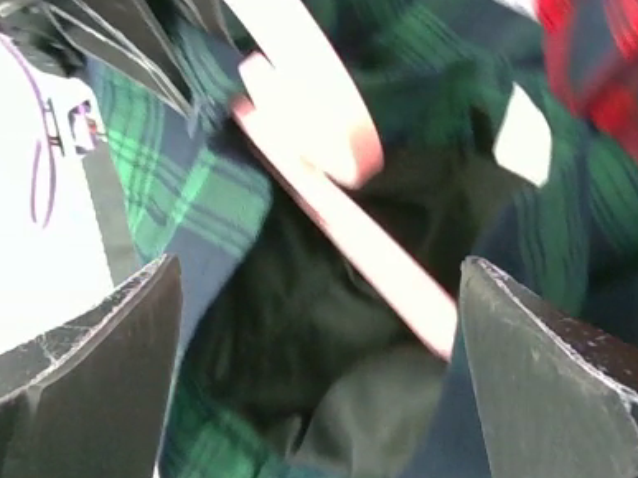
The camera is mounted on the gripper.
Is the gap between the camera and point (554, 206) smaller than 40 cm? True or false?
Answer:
True
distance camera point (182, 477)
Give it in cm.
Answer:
29.0 cm
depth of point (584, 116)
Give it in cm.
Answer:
27.0 cm
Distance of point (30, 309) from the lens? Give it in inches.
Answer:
20.7 in
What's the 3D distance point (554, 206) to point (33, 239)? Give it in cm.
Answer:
44.7 cm
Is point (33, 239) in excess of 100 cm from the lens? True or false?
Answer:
False
